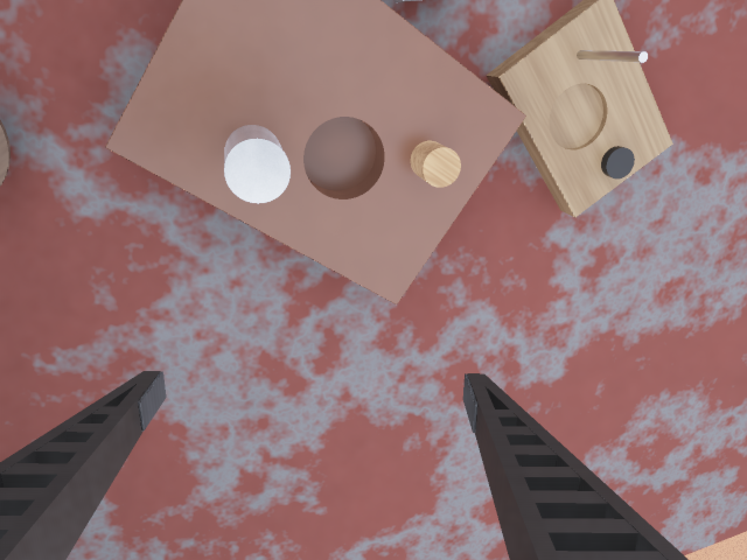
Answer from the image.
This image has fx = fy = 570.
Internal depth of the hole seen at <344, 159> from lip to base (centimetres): 2.3
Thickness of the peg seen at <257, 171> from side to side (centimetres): 3.2
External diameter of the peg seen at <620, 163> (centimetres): 2.2
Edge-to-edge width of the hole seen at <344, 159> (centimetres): 4.9
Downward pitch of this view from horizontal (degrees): 64
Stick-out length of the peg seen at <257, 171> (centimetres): 5.1
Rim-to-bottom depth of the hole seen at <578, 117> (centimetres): 0.5
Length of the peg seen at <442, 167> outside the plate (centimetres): 2.5
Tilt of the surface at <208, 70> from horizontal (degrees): 0
